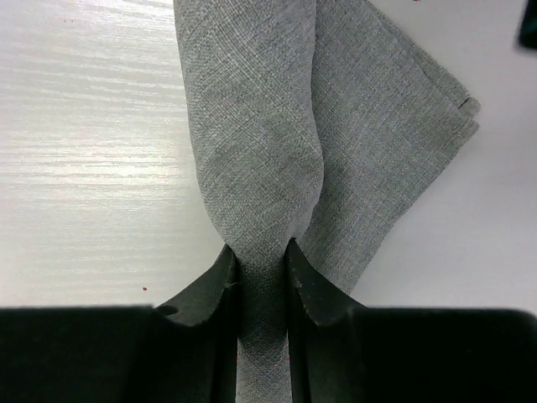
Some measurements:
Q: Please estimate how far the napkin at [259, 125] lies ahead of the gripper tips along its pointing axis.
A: 0.018 m
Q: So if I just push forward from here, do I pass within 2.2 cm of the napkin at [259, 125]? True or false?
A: False
